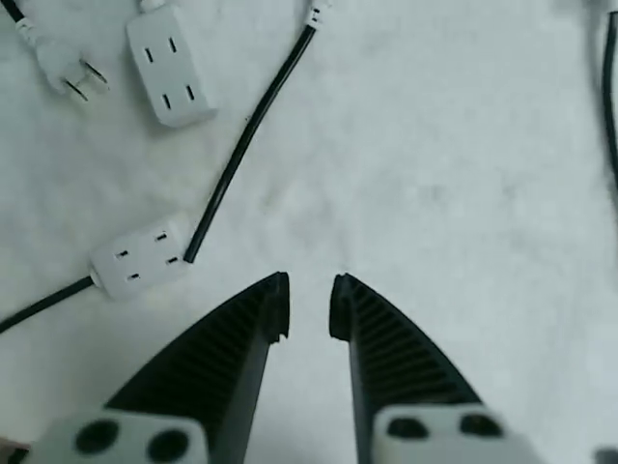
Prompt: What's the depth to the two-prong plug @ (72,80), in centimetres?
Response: The depth is 22.1 centimetres.

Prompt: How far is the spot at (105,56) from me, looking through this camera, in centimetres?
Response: Approximately 22.2 centimetres.

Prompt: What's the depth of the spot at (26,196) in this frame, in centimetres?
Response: I'd estimate 24.0 centimetres.

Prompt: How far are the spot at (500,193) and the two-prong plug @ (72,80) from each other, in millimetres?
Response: I get 220 millimetres.

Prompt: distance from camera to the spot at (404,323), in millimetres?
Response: Around 109 millimetres.

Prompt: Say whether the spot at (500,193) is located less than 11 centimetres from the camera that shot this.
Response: No

